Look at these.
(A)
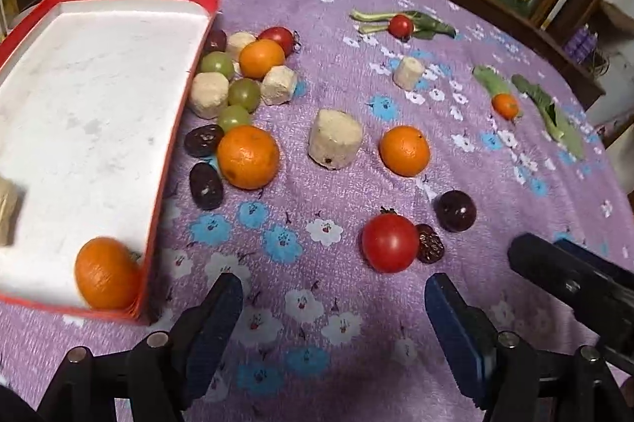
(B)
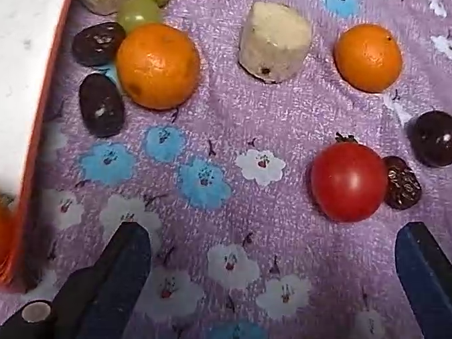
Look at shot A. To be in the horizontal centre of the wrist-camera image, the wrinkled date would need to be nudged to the left.
